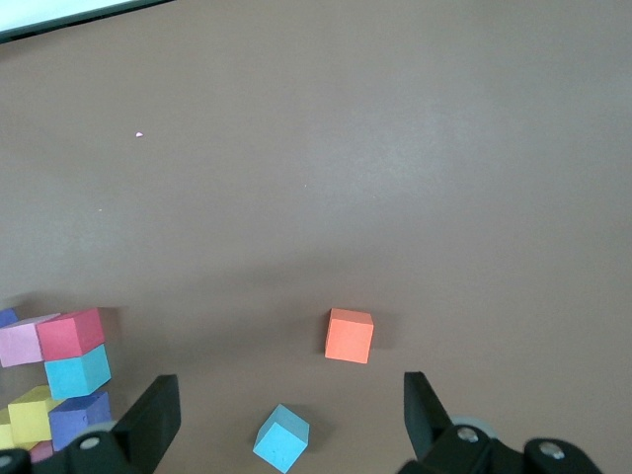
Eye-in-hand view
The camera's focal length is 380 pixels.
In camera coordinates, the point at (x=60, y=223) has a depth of 613 mm.
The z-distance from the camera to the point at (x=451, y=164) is 579 mm.
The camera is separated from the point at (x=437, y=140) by 577 mm.
